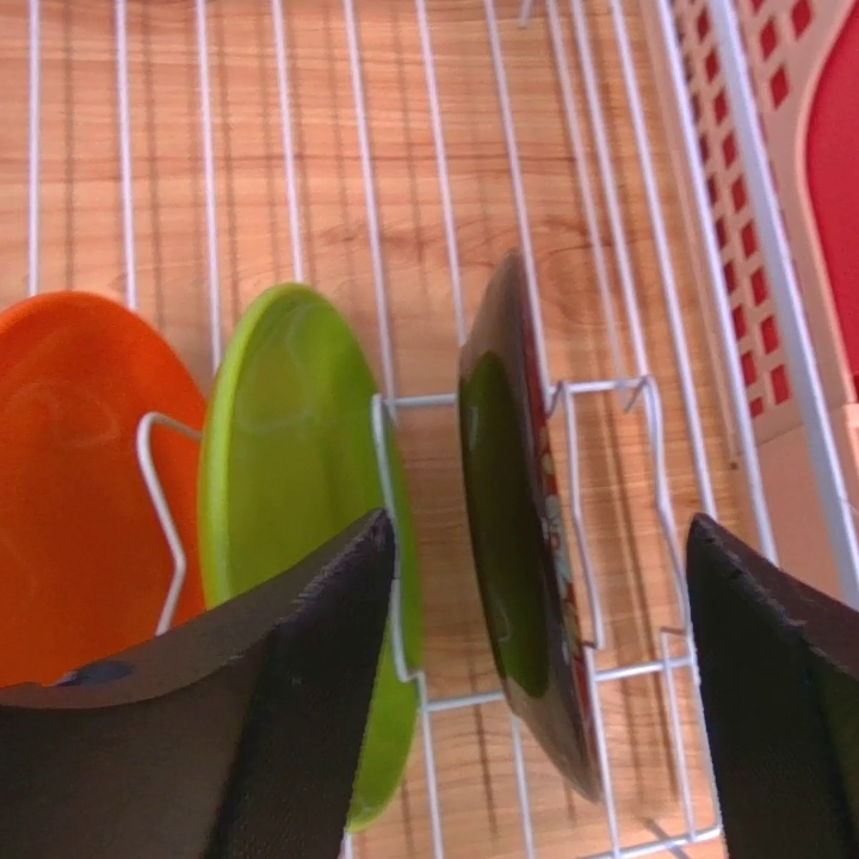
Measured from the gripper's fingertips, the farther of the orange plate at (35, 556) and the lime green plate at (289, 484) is the orange plate.
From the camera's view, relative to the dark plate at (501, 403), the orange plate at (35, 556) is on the left.
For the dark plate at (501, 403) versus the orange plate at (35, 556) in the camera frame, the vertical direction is up.
